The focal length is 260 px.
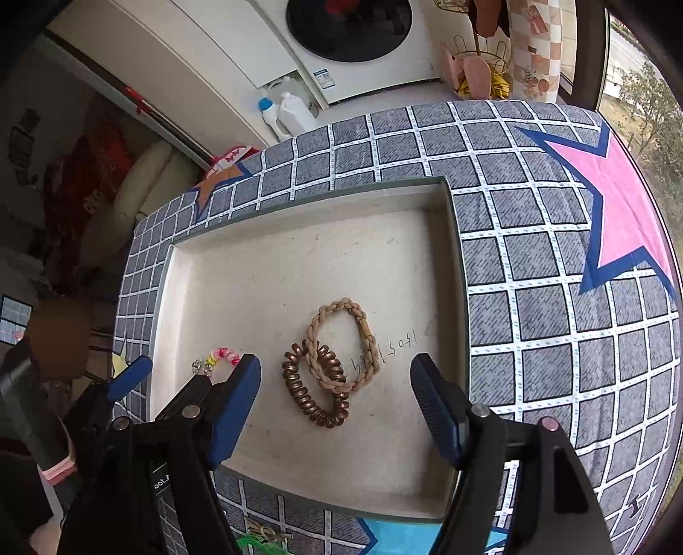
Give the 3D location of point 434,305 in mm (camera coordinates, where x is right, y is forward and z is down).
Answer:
(65, 161, 9)

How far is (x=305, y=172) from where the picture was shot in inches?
9.65

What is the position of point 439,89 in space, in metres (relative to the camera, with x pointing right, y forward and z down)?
(0.492, 0.883, -0.941)

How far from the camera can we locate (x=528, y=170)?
15.3cm

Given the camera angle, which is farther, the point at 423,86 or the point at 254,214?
the point at 423,86

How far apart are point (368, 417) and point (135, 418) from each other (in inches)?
14.26

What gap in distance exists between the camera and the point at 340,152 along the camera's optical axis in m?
0.23

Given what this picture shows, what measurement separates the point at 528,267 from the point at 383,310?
0.350 ft

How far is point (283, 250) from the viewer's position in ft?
0.74

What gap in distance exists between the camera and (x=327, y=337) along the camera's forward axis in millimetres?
185

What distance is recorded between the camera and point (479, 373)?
0.14 metres

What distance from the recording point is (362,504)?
0.400 feet

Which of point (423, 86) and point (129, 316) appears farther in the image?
point (423, 86)

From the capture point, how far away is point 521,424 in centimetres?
6.3

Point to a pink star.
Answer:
(619,205)

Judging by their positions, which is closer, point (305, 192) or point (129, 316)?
point (305, 192)

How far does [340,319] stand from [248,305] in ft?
0.30

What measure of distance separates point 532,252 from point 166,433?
218 millimetres
